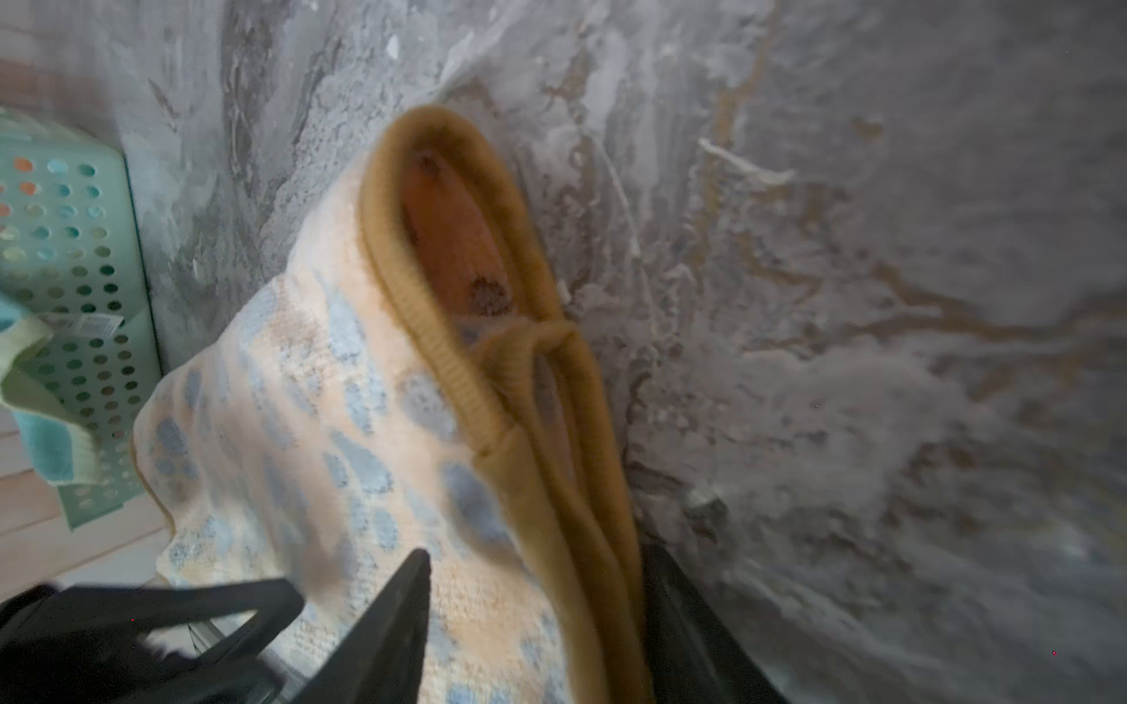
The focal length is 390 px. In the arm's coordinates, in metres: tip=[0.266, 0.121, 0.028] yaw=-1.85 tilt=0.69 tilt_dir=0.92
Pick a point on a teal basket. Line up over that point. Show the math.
Teal basket: at (72, 270)
Going straight down, the gripper lands at: (532, 570)
Gap right in the image ≈ -0.430 m
Gap up in the image ≈ 0.053 m
Image right, in the arm's axes = (cos(yaw), sin(yaw)) = (cos(-1.85), sin(-1.85)) = (-0.276, -0.961)
Image up, in the arm's axes = (-sin(yaw), cos(yaw)) = (0.961, -0.276)
Move = gap right × image right + gap up × image up = -0.430 × (-0.276, -0.961) + 0.053 × (0.961, -0.276) = (0.170, 0.399) m
Goal = tip + move = (0.266, 0.121) + (0.170, 0.399) = (0.436, 0.520) m
Distance to move = √(0.170² + 0.399²) = 0.434 m
Lined up before moving (within 0.02 m)? 0.434 ≥ 0.02, so no
